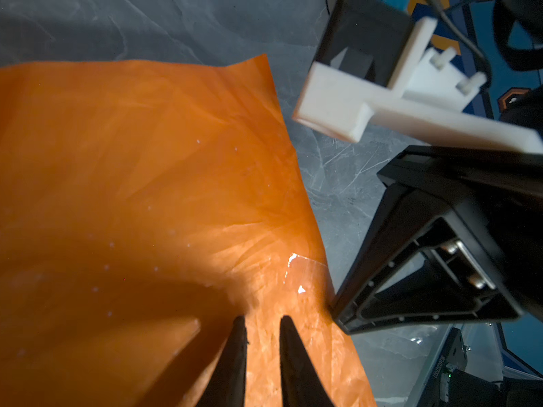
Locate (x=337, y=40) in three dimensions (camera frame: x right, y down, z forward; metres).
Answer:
(0.024, -0.057, 0.085)

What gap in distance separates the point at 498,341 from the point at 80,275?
0.882m

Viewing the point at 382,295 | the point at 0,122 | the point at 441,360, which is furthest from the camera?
the point at 441,360

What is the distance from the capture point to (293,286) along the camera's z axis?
117 mm

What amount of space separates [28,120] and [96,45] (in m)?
0.118

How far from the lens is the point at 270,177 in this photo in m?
0.110

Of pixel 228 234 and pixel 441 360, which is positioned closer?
pixel 228 234

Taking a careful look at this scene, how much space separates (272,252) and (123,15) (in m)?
0.183

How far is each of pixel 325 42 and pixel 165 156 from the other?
0.235 feet

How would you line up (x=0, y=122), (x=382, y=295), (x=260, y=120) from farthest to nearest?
(x=382, y=295) > (x=260, y=120) > (x=0, y=122)

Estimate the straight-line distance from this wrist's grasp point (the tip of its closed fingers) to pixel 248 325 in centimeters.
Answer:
0.8

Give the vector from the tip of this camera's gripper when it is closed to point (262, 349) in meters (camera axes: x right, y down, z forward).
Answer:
(0.000, 0.012, 0.009)

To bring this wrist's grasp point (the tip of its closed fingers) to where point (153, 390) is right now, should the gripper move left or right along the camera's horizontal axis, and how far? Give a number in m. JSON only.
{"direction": "left", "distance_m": 0.037}

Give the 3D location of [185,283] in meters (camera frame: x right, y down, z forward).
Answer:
(-0.033, 0.029, 0.087)

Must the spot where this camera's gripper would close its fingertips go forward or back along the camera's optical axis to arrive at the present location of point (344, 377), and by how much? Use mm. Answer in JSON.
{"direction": "forward", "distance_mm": 43}

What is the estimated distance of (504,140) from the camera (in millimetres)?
88

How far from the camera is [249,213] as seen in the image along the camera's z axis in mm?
101

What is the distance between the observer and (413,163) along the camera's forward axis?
131mm

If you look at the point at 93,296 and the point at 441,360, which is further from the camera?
the point at 441,360

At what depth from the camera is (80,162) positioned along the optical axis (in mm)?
68

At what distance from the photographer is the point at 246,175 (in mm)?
100

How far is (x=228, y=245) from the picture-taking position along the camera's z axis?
0.312 ft

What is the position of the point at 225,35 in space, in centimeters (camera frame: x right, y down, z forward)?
(-4.1, -14.1, 20.1)

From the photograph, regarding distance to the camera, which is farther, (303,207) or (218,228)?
(303,207)

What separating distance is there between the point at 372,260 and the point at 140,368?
0.353 feet

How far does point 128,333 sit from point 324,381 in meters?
0.107

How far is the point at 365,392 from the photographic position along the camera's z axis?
14.3cm
